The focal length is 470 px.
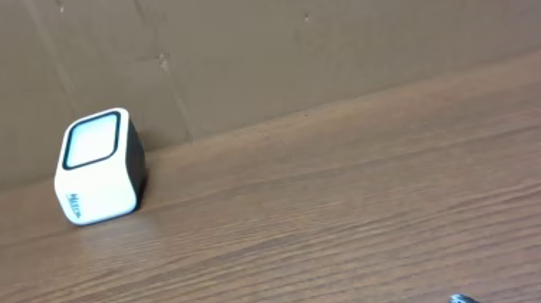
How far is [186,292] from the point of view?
0.378m

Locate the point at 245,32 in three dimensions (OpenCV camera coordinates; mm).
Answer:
(-33, -150, 586)

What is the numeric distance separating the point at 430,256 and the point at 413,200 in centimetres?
6.9

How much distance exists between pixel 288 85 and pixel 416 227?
0.967 ft

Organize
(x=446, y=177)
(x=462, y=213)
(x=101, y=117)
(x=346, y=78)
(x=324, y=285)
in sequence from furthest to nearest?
1. (x=346, y=78)
2. (x=101, y=117)
3. (x=446, y=177)
4. (x=462, y=213)
5. (x=324, y=285)

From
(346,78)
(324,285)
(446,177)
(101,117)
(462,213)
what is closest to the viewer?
(324,285)

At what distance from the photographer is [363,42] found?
589 millimetres

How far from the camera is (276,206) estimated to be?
45.2cm

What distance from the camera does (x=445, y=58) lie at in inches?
23.51

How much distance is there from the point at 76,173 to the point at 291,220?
24.9 centimetres

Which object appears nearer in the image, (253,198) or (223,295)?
(223,295)

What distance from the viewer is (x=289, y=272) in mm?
370

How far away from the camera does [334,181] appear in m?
0.463

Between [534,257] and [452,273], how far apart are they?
0.051 m

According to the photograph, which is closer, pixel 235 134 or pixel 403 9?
pixel 403 9

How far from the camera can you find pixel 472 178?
41.0 cm

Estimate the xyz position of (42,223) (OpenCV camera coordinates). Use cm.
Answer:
(-28.7, 9.1, 55.7)

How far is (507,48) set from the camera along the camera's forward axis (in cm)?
58.9

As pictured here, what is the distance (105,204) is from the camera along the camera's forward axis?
1.669 feet

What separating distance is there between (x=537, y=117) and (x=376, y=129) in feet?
0.483

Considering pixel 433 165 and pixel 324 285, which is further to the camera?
pixel 433 165

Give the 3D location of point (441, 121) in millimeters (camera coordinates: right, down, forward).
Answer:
(174, -31, 507)

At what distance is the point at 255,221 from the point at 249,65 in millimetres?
243
